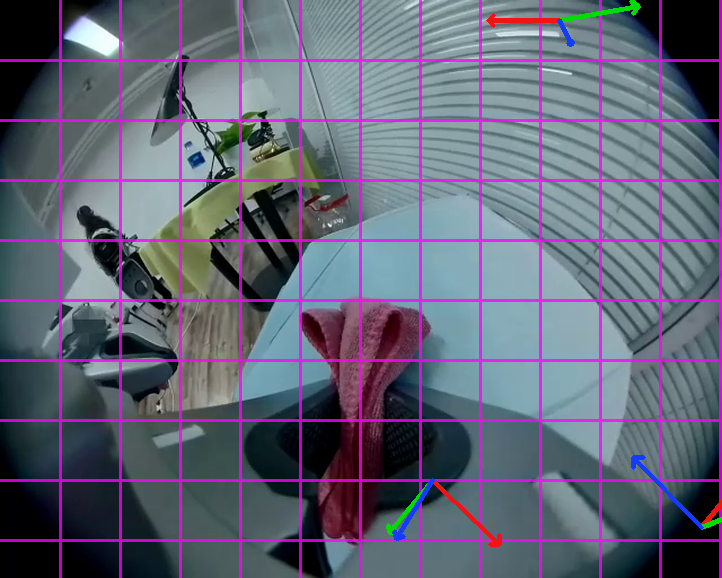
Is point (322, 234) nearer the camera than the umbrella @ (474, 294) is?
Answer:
nope
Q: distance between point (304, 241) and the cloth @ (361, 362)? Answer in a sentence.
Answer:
The distance separating point (304, 241) and the cloth @ (361, 362) is roughly 167.6 cm.
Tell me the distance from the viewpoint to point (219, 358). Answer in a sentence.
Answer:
Point (219, 358) lies at roughly 90.9 cm from the camera.
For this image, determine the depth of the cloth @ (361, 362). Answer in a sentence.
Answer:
The depth of the cloth @ (361, 362) is 8.0 cm.
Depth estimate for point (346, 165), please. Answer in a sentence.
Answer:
Point (346, 165) has a depth from the camera of 71.9 cm.
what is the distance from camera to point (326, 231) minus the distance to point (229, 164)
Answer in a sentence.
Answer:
The distance from the camera to point (326, 231) minus the distance to point (229, 164) comes out to 40.1 cm.
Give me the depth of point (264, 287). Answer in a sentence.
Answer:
In this image, the depth of point (264, 287) is roughly 123.5 cm.
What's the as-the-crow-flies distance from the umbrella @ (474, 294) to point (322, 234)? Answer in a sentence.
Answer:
Measured point to point, the umbrella @ (474, 294) and point (322, 234) are 84.4 cm apart.
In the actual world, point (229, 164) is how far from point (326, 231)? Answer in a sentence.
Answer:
The distance from point (229, 164) to point (326, 231) is 52.2 cm.
